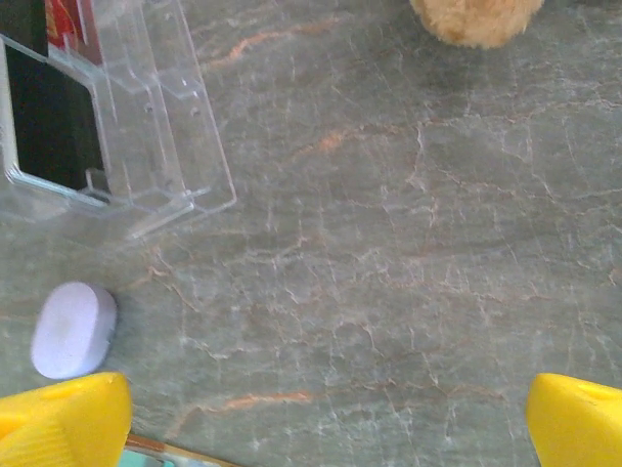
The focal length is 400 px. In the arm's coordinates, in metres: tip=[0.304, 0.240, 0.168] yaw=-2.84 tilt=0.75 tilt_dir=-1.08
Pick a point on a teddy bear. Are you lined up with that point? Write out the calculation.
Teddy bear: at (485, 25)
Going straight down, the gripper lands at: (373, 372)
Offset right in the picture ~ 0.065 m
Offset up in the picture ~ 0.162 m
Picture right, in the arm's axes = (cos(yaw), sin(yaw)) = (cos(-2.84), sin(-2.84)) = (-0.955, -0.297)
Picture up, in the arm's axes = (-sin(yaw), cos(yaw)) = (0.297, -0.955)
Move = offset right * picture right + offset up * picture up = 0.065 * (-0.955, -0.297) + 0.162 * (0.297, -0.955) = (-0.014, -0.174) m
New position = tip + move = (0.304, 0.240) + (-0.014, -0.174) = (0.290, 0.066) m
Distance to move = sqrt((-0.014)**2 + (-0.174)**2) = 0.175 m
Lined up (within 0.02 m)? 0.175 >= 0.02, so no
